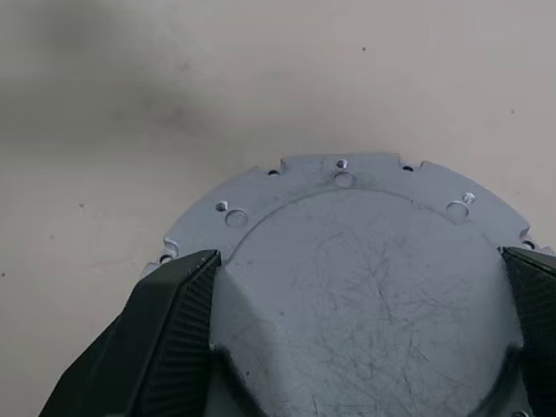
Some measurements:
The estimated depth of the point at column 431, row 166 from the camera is 119 mm.
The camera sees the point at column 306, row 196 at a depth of 109 mm.
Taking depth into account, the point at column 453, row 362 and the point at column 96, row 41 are 164 mm apart.
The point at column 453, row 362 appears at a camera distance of 85 mm.
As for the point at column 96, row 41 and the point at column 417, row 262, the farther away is the point at column 96, row 41.
